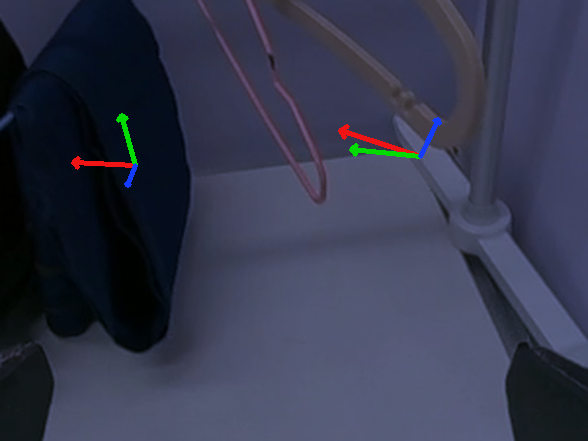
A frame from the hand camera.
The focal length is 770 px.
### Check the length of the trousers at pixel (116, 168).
Approximately 26.5 cm

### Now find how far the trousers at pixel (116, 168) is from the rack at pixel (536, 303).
Approximately 35.8 cm

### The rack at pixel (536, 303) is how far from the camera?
Approximately 63.9 cm

